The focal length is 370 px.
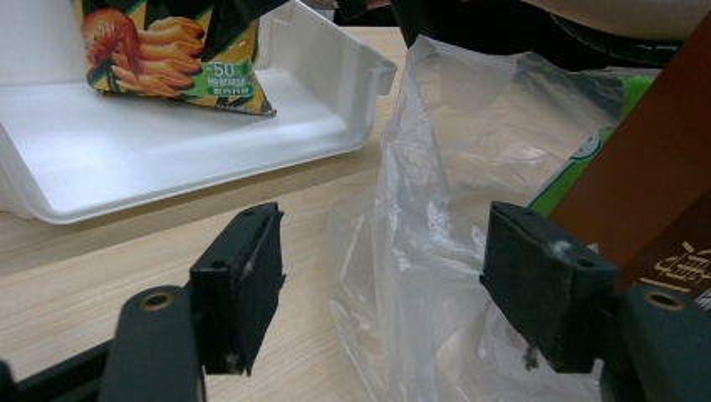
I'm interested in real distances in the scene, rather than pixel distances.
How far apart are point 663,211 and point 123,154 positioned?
31.4 centimetres

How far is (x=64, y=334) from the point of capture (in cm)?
17.1

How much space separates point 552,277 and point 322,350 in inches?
5.77

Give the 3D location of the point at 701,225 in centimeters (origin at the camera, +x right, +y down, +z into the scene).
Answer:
(11.3, 0.8, 11.8)

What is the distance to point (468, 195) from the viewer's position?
0.32 m

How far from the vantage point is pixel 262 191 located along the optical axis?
27.3cm

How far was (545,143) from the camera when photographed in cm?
30.6

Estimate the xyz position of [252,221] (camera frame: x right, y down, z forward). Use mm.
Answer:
(-25, 5, 88)

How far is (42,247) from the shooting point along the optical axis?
0.20 metres

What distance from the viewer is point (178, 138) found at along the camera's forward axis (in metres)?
0.30

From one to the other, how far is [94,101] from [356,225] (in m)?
0.25

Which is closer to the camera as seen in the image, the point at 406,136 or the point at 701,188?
the point at 701,188

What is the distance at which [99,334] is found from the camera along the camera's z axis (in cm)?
17.4

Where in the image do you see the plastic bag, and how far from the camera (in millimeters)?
(436, 168), 178 millimeters

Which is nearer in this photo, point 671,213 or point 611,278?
point 611,278

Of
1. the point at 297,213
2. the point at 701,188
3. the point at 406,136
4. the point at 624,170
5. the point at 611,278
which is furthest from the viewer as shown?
the point at 297,213

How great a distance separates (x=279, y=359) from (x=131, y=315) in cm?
13.6

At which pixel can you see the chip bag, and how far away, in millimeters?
[171, 51], 285 millimeters

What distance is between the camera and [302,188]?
288 millimetres
